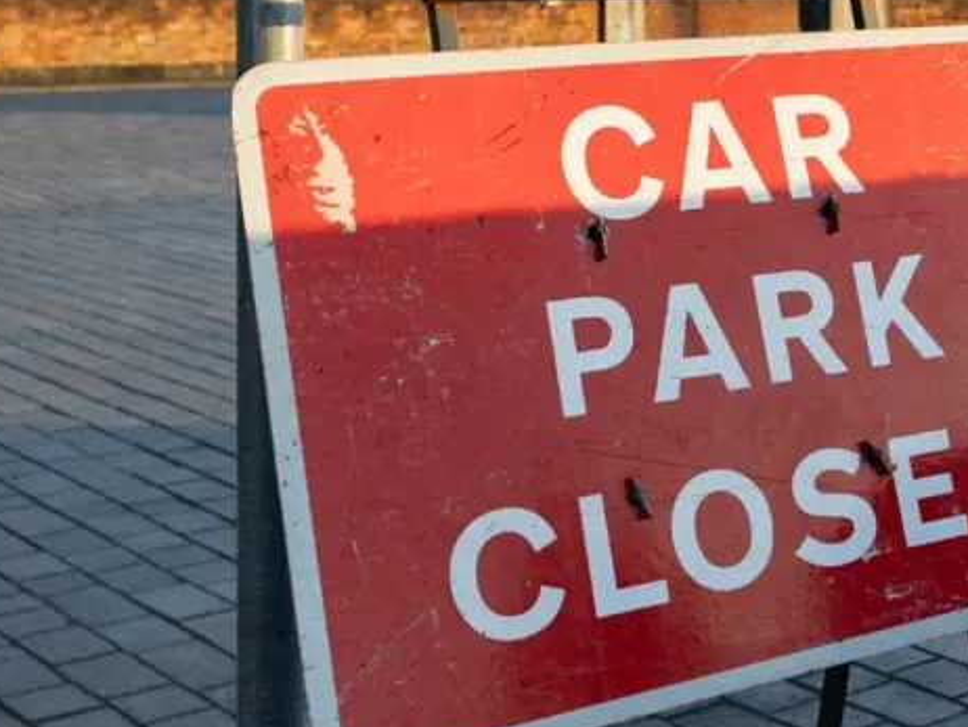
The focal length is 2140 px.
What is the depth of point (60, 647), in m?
5.05
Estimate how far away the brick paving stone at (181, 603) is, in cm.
538.3
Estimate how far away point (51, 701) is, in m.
4.66
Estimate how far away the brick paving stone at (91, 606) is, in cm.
535.2
